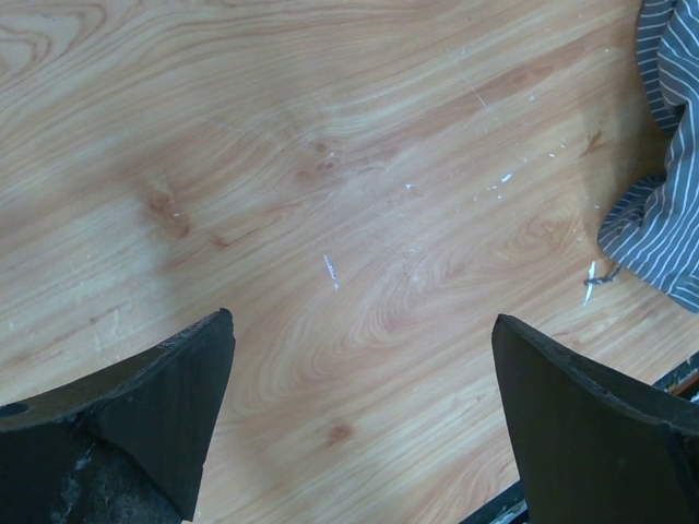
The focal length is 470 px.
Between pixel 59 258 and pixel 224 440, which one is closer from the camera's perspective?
pixel 59 258

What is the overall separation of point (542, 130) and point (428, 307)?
14.1 centimetres

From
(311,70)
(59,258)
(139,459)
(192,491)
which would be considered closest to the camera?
(139,459)

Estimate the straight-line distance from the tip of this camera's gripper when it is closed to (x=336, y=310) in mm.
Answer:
140

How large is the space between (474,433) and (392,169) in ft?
0.635

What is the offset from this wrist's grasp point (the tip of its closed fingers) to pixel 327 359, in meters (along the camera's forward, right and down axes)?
(0.142, -0.018, 0.041)

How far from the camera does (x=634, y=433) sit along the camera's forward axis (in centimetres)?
7.1

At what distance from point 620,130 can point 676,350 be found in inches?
7.45

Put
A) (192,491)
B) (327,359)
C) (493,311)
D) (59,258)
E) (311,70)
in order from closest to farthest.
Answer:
(192,491), (59,258), (311,70), (327,359), (493,311)

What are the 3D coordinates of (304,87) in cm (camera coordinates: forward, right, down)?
(26.5, -2.5, -9.7)

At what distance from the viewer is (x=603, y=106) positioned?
0.322 m

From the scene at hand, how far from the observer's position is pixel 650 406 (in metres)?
0.077

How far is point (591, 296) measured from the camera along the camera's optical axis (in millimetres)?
342

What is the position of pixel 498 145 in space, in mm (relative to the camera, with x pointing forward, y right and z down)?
(303, 97, -76)

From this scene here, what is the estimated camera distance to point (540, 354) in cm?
10.8

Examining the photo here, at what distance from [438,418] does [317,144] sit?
0.648ft

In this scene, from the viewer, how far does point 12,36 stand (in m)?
0.225

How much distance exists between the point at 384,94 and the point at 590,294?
0.209 metres

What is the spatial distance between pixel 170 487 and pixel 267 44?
22.7 centimetres

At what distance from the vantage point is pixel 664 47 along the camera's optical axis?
0.294m

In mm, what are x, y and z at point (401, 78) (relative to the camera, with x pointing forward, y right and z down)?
(280, 31, -109)

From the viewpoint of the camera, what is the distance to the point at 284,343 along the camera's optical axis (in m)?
0.282

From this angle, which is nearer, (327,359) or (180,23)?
(180,23)

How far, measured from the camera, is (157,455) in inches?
3.77

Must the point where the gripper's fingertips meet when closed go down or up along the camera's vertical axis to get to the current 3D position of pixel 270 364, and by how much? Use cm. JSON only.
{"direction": "down", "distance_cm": 4.2}

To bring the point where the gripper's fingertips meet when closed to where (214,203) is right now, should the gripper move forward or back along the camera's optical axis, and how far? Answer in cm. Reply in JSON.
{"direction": "forward", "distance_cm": 11.1}

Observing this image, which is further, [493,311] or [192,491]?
[493,311]
